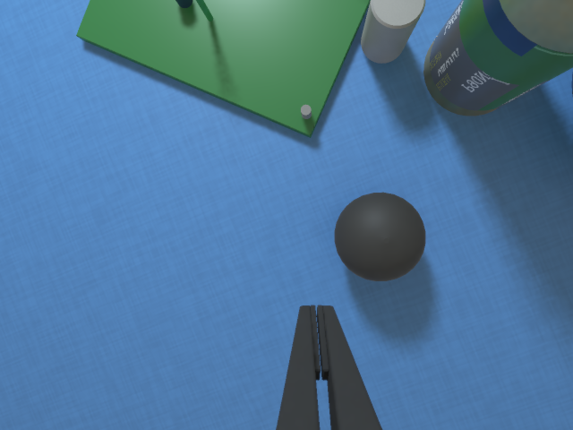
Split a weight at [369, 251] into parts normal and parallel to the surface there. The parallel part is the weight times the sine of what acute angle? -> 24 degrees
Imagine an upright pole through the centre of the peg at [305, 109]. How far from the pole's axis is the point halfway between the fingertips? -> 10.0cm
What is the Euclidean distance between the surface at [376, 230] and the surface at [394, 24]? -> 11.6cm
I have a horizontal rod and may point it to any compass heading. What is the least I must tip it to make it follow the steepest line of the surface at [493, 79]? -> 90 degrees
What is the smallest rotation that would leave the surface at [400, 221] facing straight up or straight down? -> 29 degrees
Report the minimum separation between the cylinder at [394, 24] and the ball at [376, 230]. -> 9.2cm
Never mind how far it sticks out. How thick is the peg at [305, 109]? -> 0.7cm
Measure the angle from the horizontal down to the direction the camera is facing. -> 85 degrees
